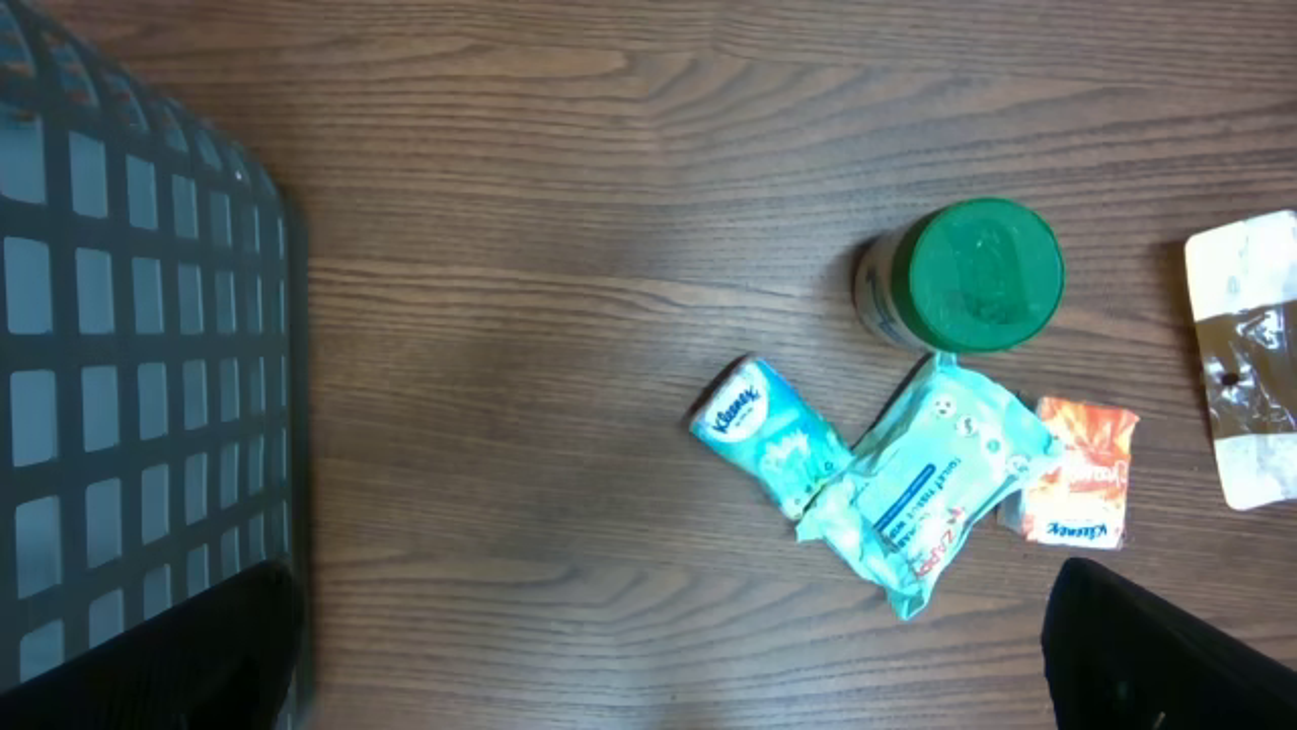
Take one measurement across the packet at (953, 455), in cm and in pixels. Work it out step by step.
True size ≈ 11.9 cm
Opposite edges: (858, 571), (1007, 392)
Apparent size = √((1007 − 858)² + (571 − 392)²) = 233 px
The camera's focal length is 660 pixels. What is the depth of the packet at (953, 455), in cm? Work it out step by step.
Depth = focal length × true size / apparent size = 660 × 11.9 / 233 = 33.7 cm
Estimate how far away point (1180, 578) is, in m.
0.359
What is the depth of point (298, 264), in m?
0.361
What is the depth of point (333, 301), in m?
0.368
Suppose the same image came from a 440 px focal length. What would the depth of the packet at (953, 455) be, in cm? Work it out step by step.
Depth = focal length × true size / apparent size = 440 × 11.9 / 233 = 22.5 cm
